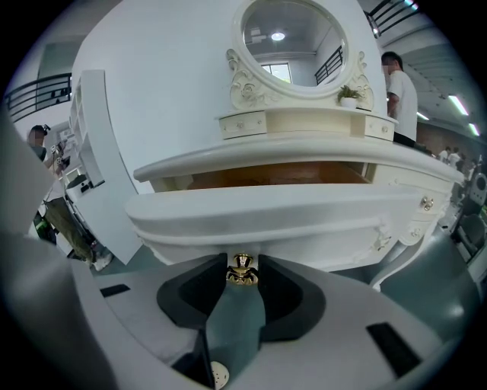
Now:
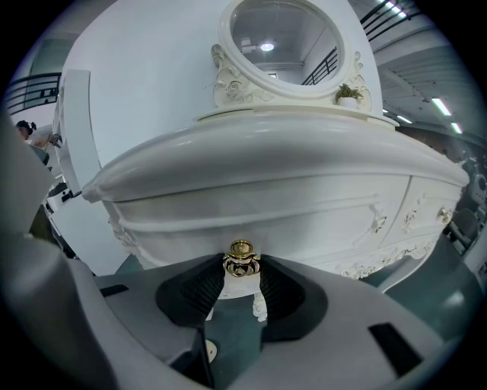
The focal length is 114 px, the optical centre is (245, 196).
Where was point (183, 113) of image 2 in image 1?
[203, 111]
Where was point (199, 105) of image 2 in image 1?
[218, 104]
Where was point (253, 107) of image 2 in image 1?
[265, 109]
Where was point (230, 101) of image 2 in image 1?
[245, 101]
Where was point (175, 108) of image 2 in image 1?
[195, 106]
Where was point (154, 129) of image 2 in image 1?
[176, 124]
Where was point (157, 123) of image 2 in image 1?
[179, 118]
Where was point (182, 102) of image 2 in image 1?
[202, 100]
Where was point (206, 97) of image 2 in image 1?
[224, 96]
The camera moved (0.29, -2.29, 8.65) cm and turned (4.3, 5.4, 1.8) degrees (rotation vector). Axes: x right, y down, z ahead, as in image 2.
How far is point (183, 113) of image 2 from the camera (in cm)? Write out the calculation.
Same point in image 1: (203, 111)
Lens distortion: too large to triangulate
Estimated depth ≈ 40.7 cm
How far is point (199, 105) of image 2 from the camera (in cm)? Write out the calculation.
Same point in image 1: (218, 104)
Lens distortion: too large to triangulate
Estimated depth ≈ 39.0 cm
